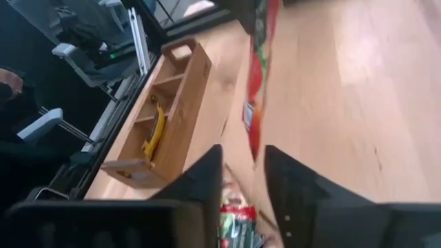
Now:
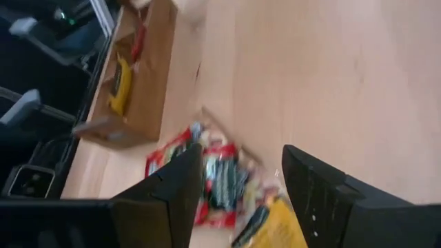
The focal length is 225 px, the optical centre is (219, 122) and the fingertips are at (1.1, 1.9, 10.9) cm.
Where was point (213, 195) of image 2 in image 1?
out of view
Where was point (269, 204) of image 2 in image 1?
out of view
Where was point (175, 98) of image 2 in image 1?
[199, 148]
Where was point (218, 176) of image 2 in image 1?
[235, 237]
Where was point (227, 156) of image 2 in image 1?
[245, 217]
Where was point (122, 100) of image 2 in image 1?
[154, 146]
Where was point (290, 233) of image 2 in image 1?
out of view
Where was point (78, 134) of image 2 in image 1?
[103, 168]
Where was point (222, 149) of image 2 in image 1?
[241, 209]
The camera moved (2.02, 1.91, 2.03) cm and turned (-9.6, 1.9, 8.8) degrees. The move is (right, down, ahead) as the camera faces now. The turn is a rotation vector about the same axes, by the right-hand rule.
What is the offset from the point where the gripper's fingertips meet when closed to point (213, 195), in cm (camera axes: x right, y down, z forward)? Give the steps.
In image 1: out of view, so can't triangulate
Depth by eye ≈ 18.4 cm
Right of the camera = (x − centre x) × depth / focal length = (213 − 219) × 18.4 / 225 = -0.5 cm
Down from the camera = (y − centre y) × depth / focal length = (195 − 122) × 18.4 / 225 = 6.0 cm
Offset = (right, down, depth) − fingertips = (-0.5, 6.0, 18.4) − (1.1, 1.9, 10.9) = (-1.6, 4.1, 7.5) cm
Between the fingers? no
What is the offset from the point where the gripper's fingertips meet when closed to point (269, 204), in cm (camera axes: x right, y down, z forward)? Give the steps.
In image 1: out of view, so can't triangulate
Depth by eye ≈ 16.6 cm
Right of the camera = (x − centre x) × depth / focal length = (269 − 219) × 16.6 / 225 = 3.7 cm
Down from the camera = (y − centre y) × depth / focal length = (204 − 122) × 16.6 / 225 = 6.0 cm
Offset = (right, down, depth) − fingertips = (3.7, 6.0, 16.6) − (1.1, 1.9, 10.9) = (2.6, 4.1, 5.7) cm
Between the fingers? no
